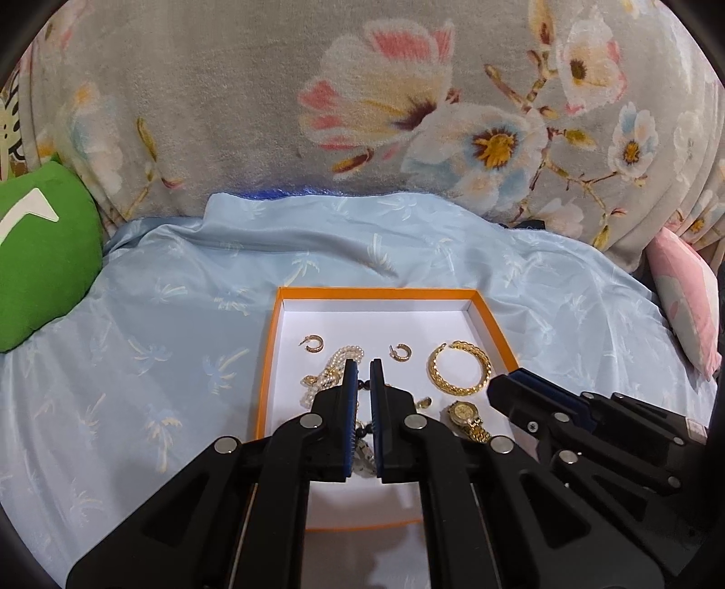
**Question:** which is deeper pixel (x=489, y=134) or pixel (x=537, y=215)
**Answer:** pixel (x=537, y=215)

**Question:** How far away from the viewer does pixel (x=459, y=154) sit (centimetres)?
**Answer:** 33

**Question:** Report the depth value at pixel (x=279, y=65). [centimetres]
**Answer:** 22

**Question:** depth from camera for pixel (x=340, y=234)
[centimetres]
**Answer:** 30

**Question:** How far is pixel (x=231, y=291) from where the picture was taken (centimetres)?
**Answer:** 28

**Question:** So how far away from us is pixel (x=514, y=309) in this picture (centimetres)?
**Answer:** 29

